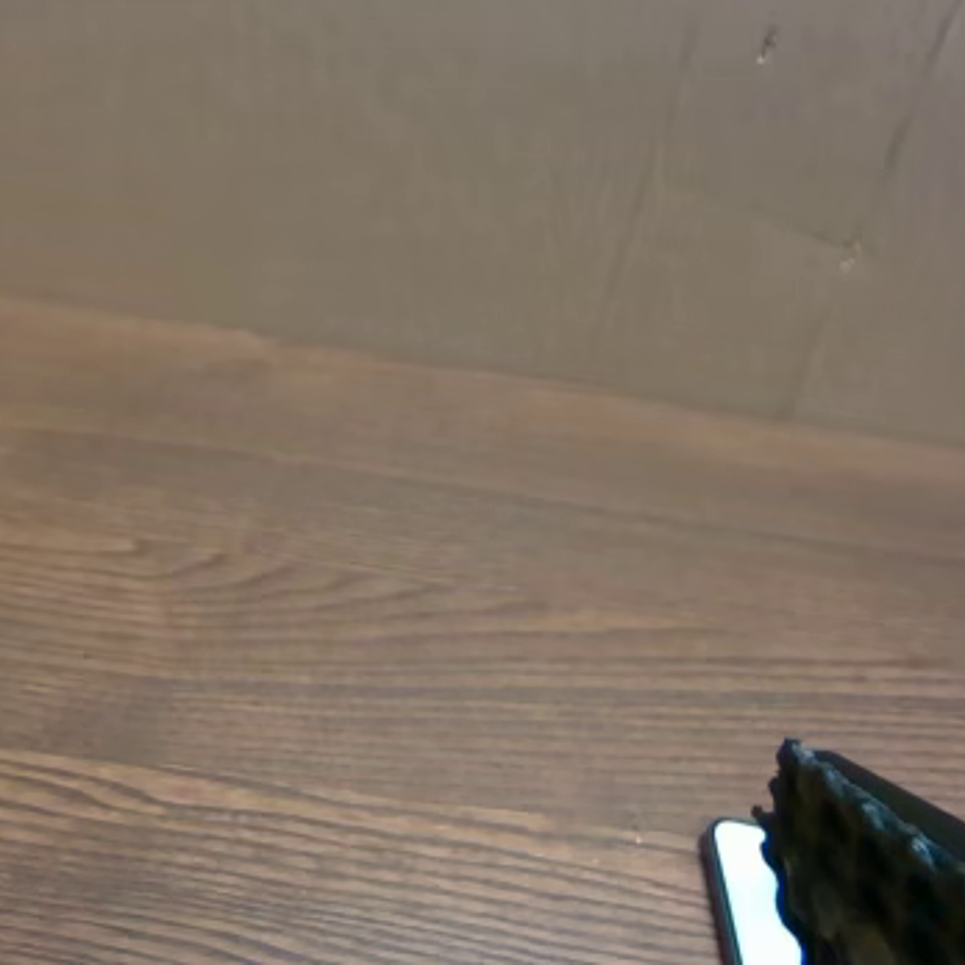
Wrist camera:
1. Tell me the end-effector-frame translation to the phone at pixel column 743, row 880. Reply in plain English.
5.0 inches to the right, 6.8 inches down and 5.1 inches forward, gripper frame.
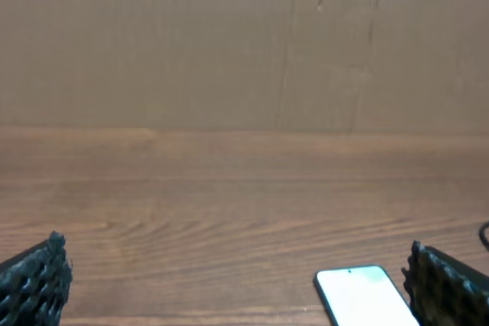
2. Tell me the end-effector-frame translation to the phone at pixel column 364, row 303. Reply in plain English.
4.5 inches to the right, 8.4 inches down and 6.1 inches forward, gripper frame.
